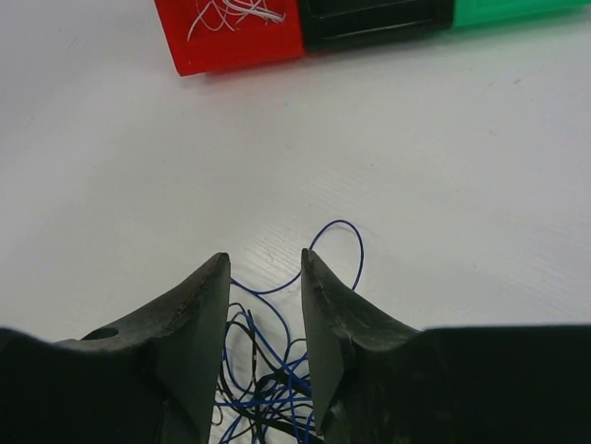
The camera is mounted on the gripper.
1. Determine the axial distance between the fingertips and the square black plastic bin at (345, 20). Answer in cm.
24.2 cm
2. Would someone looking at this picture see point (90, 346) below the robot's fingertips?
yes
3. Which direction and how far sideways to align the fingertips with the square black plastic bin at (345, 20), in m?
0.062 m to the right
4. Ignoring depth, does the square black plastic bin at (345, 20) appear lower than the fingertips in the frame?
no
